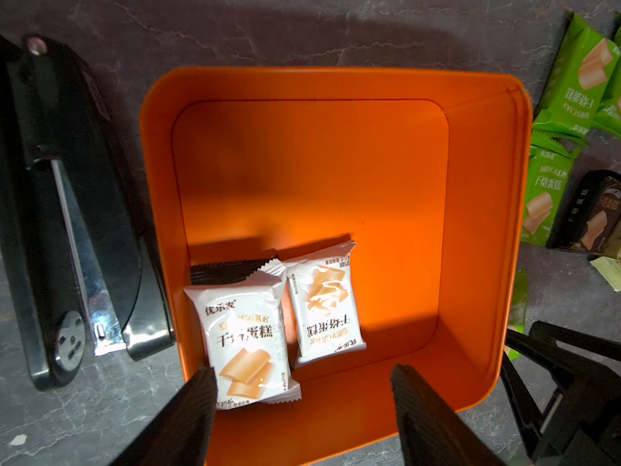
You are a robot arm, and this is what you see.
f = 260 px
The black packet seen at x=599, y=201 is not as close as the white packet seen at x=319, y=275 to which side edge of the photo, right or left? left
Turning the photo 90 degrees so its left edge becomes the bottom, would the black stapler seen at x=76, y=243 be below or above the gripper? below
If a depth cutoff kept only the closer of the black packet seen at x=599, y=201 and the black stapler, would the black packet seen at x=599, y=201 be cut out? yes
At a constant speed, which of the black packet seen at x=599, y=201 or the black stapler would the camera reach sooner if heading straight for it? the black stapler
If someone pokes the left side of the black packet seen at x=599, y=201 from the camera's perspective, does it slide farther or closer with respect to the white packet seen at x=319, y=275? farther
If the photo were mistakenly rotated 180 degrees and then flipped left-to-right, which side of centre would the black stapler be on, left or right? left
